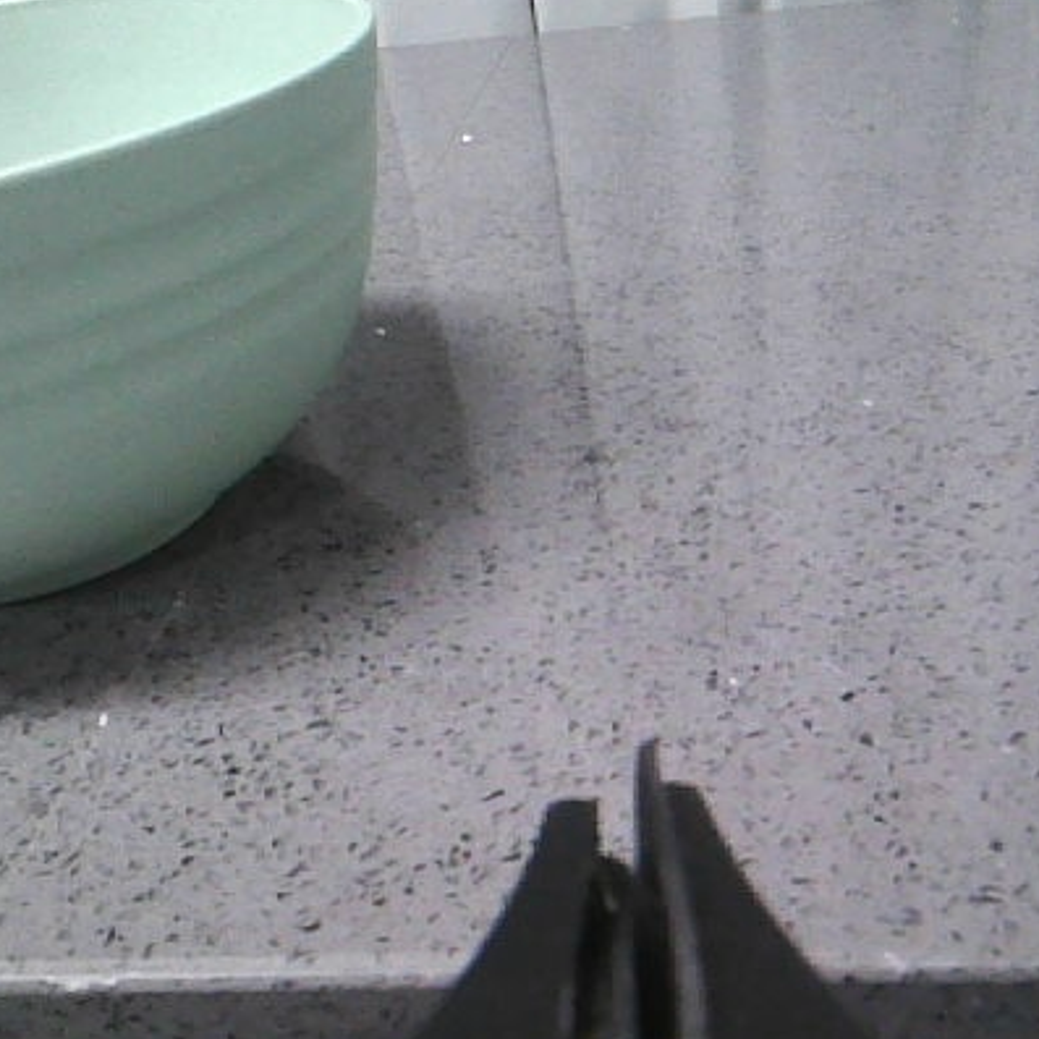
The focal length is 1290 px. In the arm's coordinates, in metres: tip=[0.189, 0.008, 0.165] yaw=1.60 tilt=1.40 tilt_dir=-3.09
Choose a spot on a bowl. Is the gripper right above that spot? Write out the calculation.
Bowl: pixel (64, 323)
Where the gripper would land: below the picture
Error right in the picture: about -0.086 m
Error up in the picture: about 0.109 m
Picture right, in the arm's axes = (cos(yaw), sin(yaw)) = (cos(1.60), sin(1.60)) = (-0.029, 1.000)
Picture up, in the arm's axes = (-sin(yaw), cos(yaw)) = (-1.000, -0.029)
Move = error right * picture right + error up * picture up = -0.086 * (-0.029, 1.000) + 0.109 * (-1.000, -0.029) = (-0.107, -0.089) m
Goal = tip + move = (0.189, 0.008) + (-0.107, -0.089) = (0.082, -0.081) m
Distance to move = sqrt((-0.107)^2 + (-0.089)^2) = 0.139 m
Lined up (within 0.02 m)? 0.139 >= 0.02, so no
